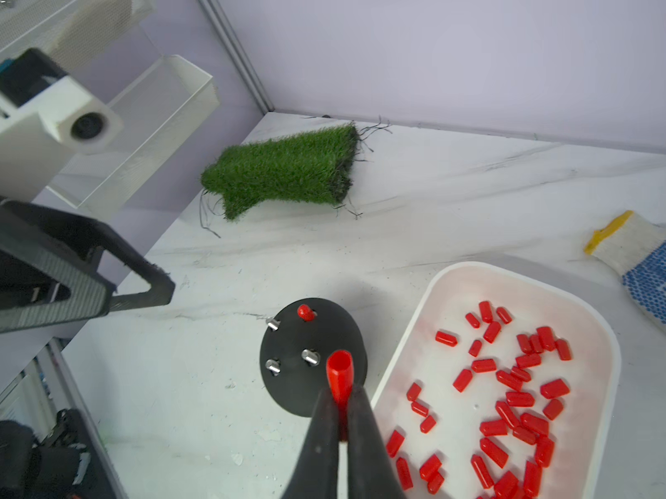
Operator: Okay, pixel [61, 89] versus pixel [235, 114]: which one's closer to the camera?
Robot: pixel [61, 89]
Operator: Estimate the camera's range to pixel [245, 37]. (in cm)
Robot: 66.9cm
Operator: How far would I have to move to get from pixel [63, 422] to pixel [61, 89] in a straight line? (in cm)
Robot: 55.0cm
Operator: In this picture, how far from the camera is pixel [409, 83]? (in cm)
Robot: 51.4cm
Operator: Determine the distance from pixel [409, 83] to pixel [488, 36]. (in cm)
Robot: 14.9cm
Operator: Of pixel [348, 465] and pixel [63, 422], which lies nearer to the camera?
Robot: pixel [348, 465]
